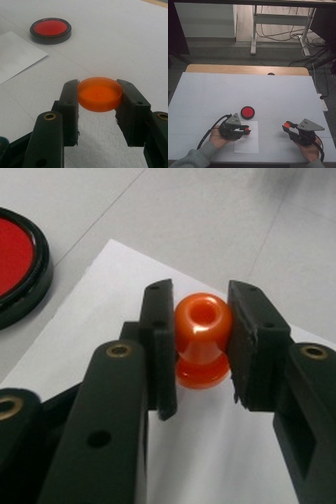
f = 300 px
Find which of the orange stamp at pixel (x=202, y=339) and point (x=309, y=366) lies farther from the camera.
Probably the orange stamp at pixel (x=202, y=339).

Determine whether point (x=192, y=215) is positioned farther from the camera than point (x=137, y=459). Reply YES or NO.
YES.

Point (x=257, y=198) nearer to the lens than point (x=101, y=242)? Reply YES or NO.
NO.

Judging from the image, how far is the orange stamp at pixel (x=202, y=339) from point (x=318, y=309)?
About 9.6 cm.

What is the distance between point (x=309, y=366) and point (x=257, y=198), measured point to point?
Looks like 16.9 cm.

